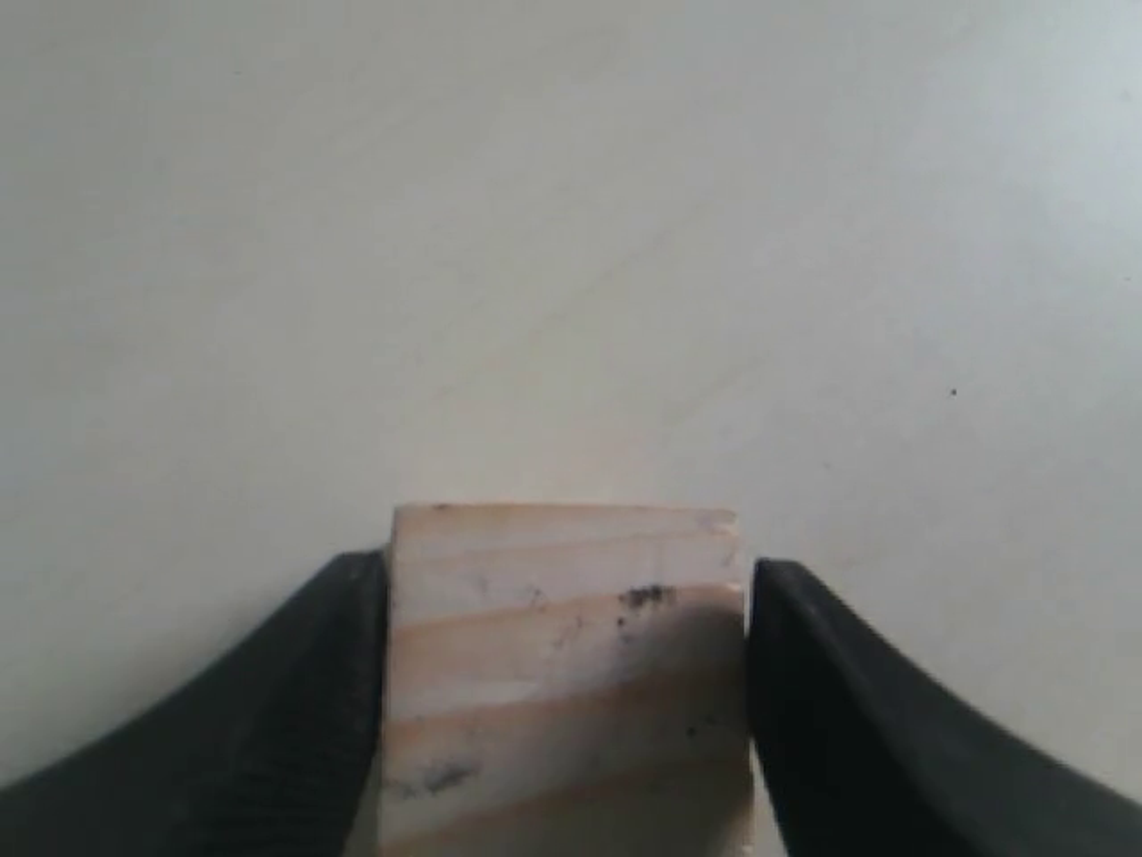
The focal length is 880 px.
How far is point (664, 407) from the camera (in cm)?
17.9
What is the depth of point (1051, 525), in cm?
18.6
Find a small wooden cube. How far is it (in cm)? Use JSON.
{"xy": [566, 670], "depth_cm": 10.4}
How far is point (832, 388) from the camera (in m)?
0.18
